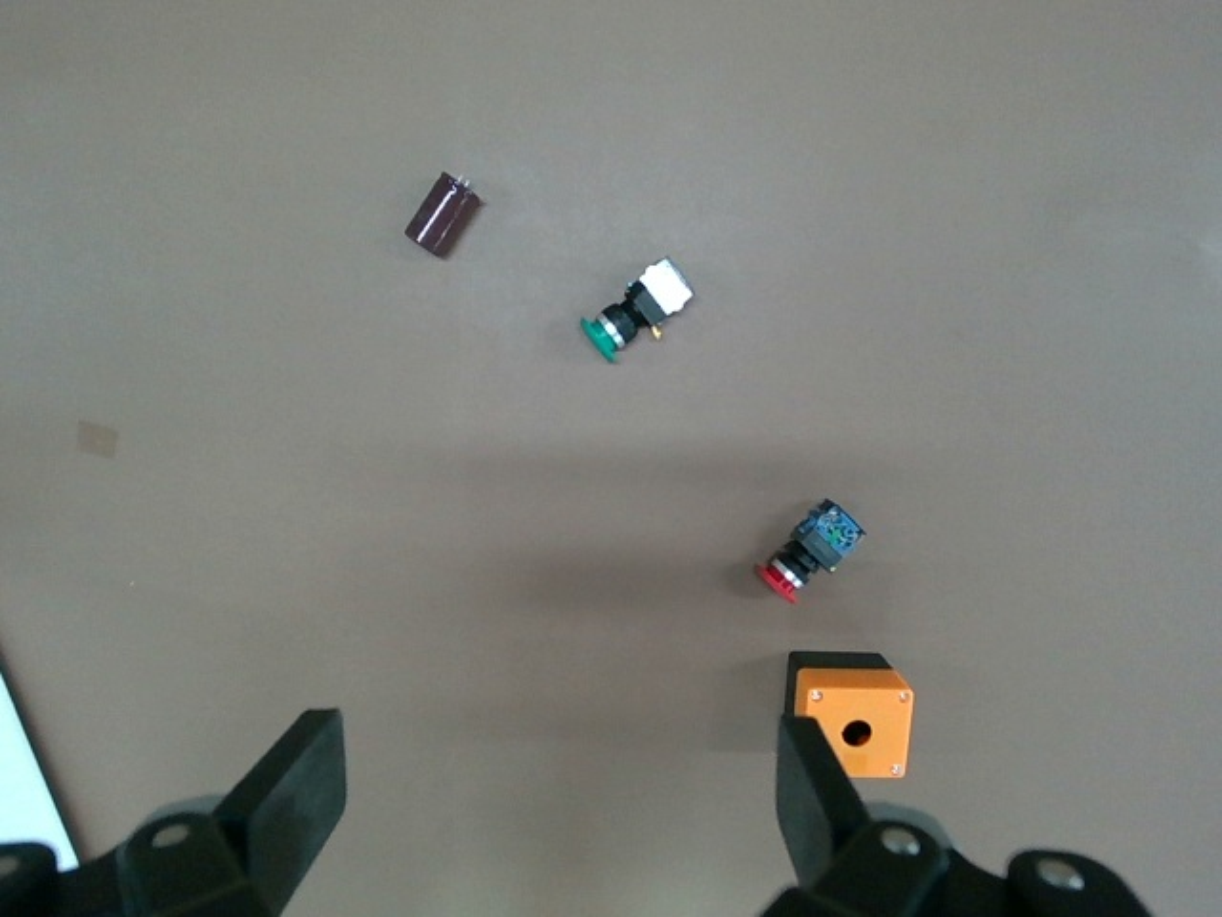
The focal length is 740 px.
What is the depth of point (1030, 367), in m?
0.55
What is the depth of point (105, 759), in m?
0.61
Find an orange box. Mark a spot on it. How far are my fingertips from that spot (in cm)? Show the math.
Where the fingertips would meet: pixel (567, 730), depth ≈ 16.4 cm
Orange box: pixel (860, 698), depth ≈ 53.5 cm
Ahead = object depth - fingertip depth = 53.5 - 16.4 = 37.1 cm
Right of the fingertips ≈ 18.8 cm
Down from the fingertips ≈ 11.2 cm
Distance = √(ahead² + right² + down²) = √(37.1² + 18.8² + 11.2²) = 43.1 cm
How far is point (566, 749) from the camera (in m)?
0.61
